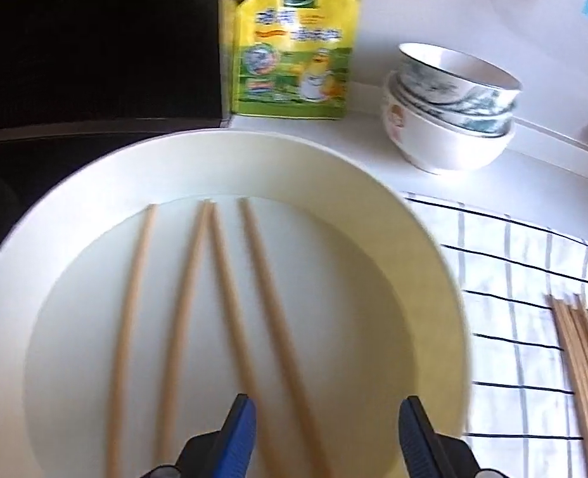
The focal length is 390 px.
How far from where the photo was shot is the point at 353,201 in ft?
0.88

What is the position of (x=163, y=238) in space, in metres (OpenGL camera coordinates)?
(-0.097, 0.003, -0.278)

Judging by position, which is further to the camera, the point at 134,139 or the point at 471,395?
the point at 134,139

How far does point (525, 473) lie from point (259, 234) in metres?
0.26

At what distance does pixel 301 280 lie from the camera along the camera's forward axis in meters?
0.26

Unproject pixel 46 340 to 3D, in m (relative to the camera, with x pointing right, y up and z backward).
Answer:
(-0.173, -0.061, -0.222)

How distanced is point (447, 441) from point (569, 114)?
494 mm

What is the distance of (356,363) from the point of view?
0.740ft

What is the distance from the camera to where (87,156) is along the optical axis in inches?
15.31

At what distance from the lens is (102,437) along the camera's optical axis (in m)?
0.19

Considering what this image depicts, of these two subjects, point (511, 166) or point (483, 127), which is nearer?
point (483, 127)

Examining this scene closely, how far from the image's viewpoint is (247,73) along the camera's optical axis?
40.6cm

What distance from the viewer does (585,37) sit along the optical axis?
1.019ft

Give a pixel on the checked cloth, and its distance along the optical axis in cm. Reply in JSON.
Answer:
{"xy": [519, 275], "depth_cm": 30.4}

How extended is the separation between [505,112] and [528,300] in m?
0.17

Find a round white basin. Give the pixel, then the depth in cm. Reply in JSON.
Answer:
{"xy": [12, 275], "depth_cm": 20.9}

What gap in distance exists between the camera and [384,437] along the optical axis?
19.6 centimetres

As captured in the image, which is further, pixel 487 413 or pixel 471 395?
pixel 487 413

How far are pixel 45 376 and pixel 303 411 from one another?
17.1cm
